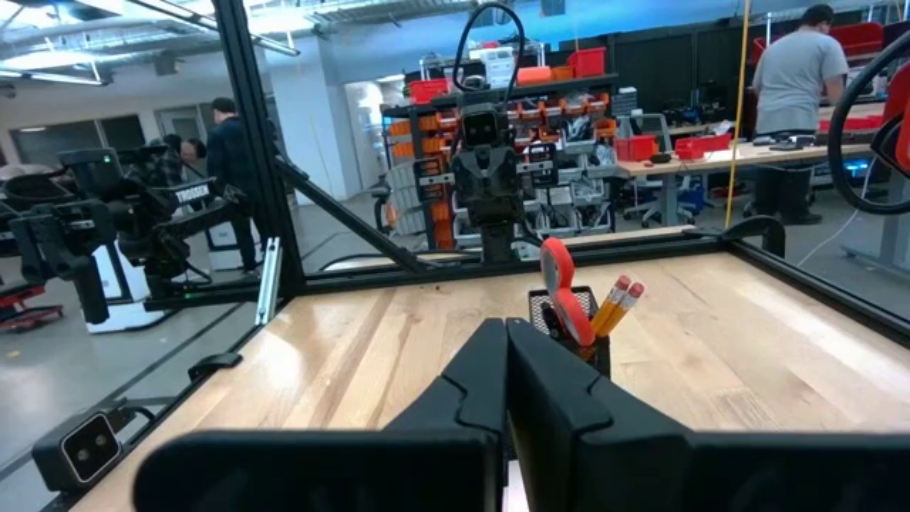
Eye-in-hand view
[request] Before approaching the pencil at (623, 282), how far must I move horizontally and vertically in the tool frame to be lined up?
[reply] 8.7 cm right and 5.4 cm down.
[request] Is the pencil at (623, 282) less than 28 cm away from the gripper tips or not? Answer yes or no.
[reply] Yes.
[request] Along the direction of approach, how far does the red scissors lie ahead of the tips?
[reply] 17.1 cm.
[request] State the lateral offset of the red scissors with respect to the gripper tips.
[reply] 5.1 cm right.
